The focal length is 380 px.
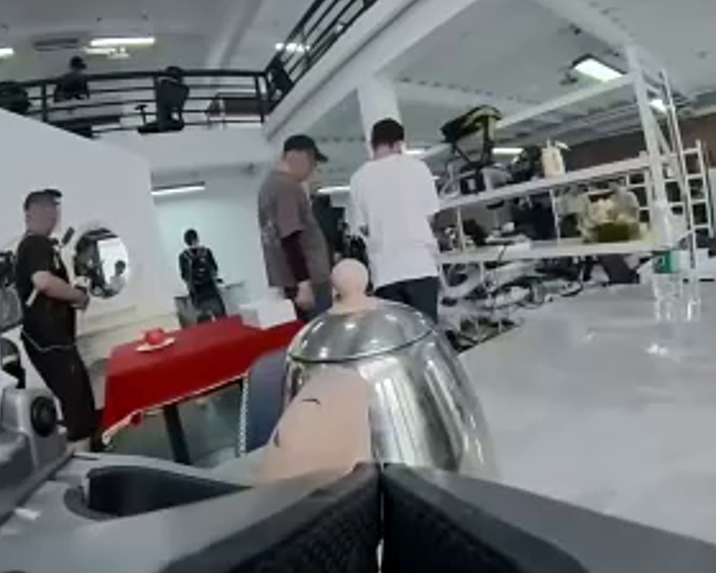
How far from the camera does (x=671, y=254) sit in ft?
2.36

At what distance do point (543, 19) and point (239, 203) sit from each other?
4220 millimetres

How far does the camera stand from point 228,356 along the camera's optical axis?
1.37 metres

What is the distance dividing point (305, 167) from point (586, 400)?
2.15 m

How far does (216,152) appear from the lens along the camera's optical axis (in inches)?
179.09

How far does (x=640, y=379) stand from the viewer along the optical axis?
0.48 m

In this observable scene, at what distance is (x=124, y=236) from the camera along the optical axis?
2728mm

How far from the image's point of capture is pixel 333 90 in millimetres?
3508

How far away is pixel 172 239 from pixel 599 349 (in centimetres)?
519.5

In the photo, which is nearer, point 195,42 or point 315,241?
point 315,241

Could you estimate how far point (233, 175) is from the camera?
5.09 metres

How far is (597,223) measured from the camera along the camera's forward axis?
1871 millimetres

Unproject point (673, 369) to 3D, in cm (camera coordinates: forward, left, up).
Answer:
(47.8, -47.7, -13.1)

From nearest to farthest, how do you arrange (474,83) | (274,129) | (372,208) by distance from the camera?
1. (372,208)
2. (474,83)
3. (274,129)

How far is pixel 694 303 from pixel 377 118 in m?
2.83

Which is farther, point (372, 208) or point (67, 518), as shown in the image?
point (372, 208)

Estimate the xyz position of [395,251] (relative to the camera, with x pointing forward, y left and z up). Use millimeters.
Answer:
(1889, -183, 170)

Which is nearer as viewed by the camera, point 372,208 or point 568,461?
point 568,461

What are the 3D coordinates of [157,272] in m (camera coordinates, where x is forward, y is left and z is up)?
(2.861, 1.574, 0.102)

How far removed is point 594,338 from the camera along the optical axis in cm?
70.8

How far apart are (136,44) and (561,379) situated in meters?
8.23

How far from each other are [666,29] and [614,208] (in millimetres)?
2676

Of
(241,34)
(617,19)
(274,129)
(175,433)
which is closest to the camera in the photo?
(175,433)
